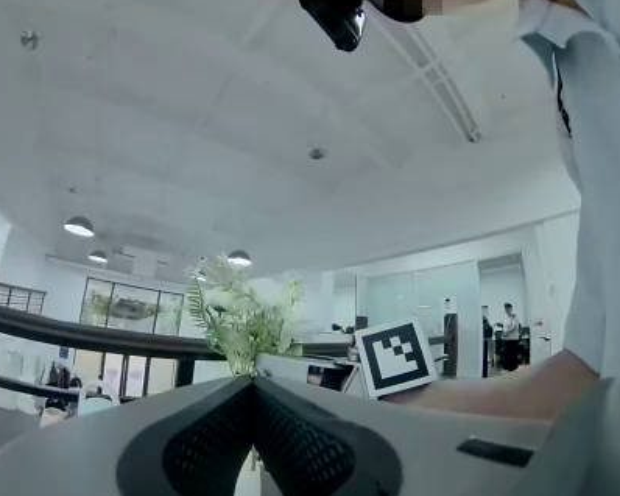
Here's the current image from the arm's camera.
Nearer to camera: the point at (433, 211), or the point at (97, 318)?
Answer: the point at (433, 211)
Depth of the point at (49, 237) from the viewer?
Answer: 3.89 m
Find the depth of the point at (338, 66).
Answer: 2.26 m
